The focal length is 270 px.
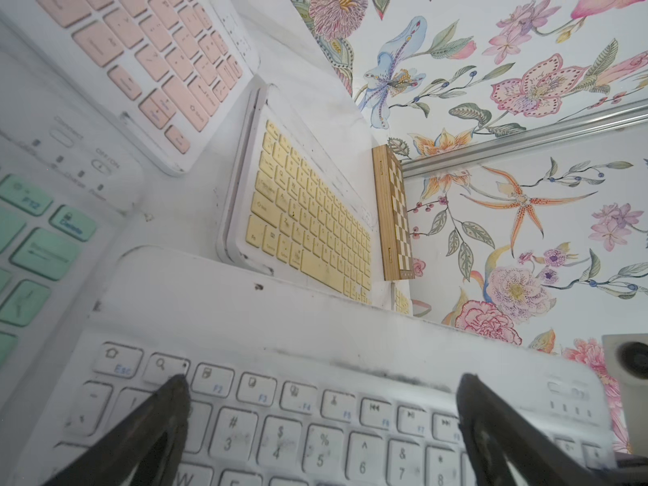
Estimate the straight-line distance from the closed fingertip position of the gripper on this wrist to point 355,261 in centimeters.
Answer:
24.9

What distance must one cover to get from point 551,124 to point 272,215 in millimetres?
727

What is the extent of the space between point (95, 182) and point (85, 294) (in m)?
0.047

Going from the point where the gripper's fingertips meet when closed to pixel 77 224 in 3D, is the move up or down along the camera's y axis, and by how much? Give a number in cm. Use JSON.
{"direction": "up", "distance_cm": 5.6}

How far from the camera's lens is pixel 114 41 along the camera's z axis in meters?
0.134

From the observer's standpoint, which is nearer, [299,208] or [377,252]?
[299,208]

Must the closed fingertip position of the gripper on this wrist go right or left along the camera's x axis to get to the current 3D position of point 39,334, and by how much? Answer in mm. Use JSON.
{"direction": "left", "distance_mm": 107}

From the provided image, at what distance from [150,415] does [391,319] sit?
89 mm

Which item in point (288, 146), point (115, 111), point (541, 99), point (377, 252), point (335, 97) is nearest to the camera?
point (115, 111)

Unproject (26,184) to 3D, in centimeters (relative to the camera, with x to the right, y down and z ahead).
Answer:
(-11.3, -2.1, 10.3)

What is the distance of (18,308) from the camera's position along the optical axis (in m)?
0.098

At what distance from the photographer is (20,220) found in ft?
0.330

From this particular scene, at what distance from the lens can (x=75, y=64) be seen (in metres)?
0.119

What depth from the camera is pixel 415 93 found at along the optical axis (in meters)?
0.536

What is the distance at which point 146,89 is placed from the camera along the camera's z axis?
14.5cm

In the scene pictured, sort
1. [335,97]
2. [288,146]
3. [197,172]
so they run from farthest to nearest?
[335,97]
[288,146]
[197,172]

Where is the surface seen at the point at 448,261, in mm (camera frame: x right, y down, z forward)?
(319, 45, 697)

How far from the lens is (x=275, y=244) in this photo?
0.670 ft

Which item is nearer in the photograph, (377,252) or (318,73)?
(318,73)

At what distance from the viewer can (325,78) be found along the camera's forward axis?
14.52 inches

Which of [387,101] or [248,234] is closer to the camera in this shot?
[248,234]

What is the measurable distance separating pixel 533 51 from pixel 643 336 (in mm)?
471

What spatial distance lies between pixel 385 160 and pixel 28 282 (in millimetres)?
494

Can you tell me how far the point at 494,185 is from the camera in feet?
2.212

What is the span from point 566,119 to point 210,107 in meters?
0.760

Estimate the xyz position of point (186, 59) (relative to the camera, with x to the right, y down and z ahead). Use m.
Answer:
(-0.086, -0.108, 0.169)

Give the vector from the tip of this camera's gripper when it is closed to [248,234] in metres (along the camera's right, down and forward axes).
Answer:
(-0.050, -0.054, 0.083)
